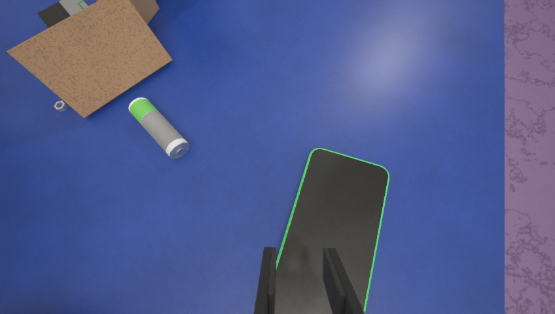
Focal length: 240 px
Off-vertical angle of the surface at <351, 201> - 90 degrees
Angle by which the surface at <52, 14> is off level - 0 degrees
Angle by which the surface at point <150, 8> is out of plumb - 0 degrees
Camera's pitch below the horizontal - 70 degrees
